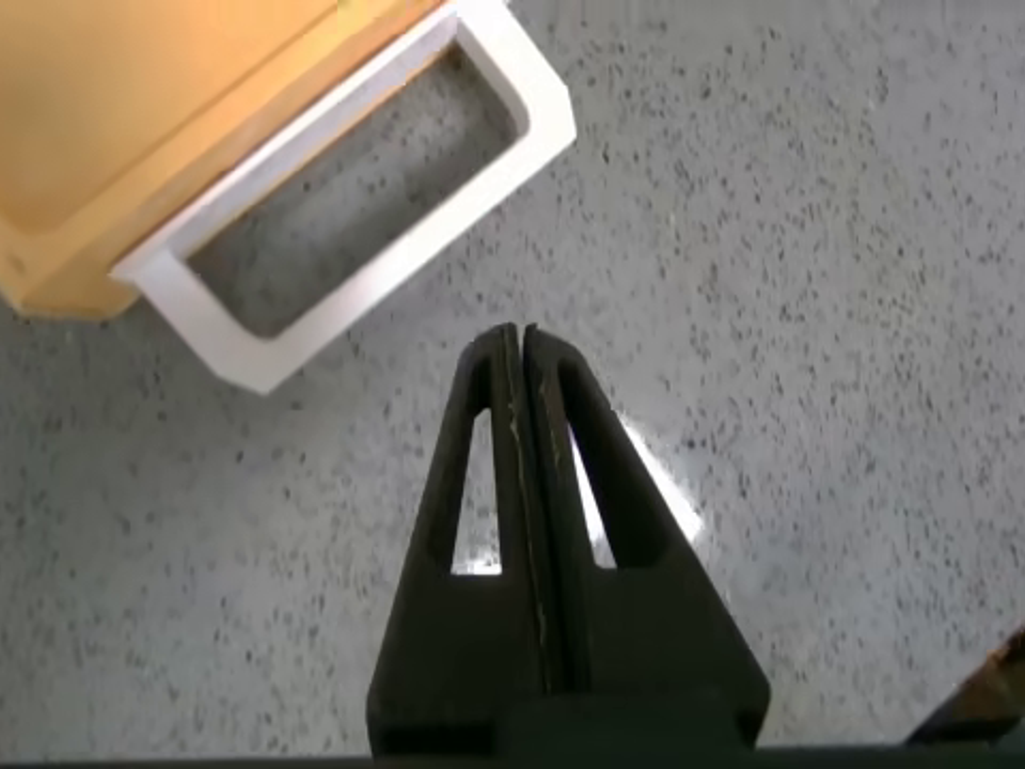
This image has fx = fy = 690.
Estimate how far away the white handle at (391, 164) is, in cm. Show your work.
Actual size ≈ 14.4 cm
Opposite edges: (182, 336), (534, 48)
Apparent size = √((534 - 182)² + (336 - 48)²) = 455 px
Depth = focal length · actual size / apparent size = 690 · 14.4 / 455 = 21.8 cm
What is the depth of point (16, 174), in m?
0.174
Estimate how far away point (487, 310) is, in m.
0.267
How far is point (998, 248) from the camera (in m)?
0.298
